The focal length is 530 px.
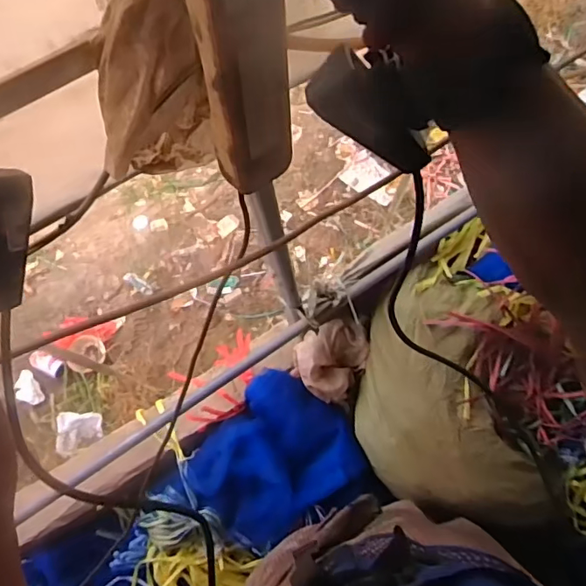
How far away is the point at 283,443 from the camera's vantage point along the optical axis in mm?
1306

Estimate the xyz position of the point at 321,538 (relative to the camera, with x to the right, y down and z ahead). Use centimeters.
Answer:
(4.4, 37.9, 81.3)

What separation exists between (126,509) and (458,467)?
83.2 cm

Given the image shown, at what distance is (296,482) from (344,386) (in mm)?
270

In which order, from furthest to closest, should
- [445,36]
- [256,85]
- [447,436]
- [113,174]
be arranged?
[447,436], [113,174], [256,85], [445,36]

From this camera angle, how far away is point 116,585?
4.350ft

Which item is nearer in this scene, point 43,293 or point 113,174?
point 113,174

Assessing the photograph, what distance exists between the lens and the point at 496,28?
21.7 cm

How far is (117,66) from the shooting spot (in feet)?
1.406

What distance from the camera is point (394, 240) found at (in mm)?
1145

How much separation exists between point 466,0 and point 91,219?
2.173 metres

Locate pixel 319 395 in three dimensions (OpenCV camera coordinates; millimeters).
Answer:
(65, 251, 1286)

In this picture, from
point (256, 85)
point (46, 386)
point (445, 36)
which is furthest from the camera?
point (46, 386)

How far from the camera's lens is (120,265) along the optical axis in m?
2.075

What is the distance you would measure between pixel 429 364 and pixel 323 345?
0.249 m

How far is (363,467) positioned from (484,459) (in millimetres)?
305

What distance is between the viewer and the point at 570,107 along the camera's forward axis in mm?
235

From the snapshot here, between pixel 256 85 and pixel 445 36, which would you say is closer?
pixel 445 36

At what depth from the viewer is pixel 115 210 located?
2.198m

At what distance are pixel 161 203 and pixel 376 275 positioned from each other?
1312mm

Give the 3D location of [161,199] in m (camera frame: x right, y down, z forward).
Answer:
(-0.544, -0.385, 2.177)

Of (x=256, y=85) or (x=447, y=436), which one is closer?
(x=256, y=85)

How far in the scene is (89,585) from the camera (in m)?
1.306
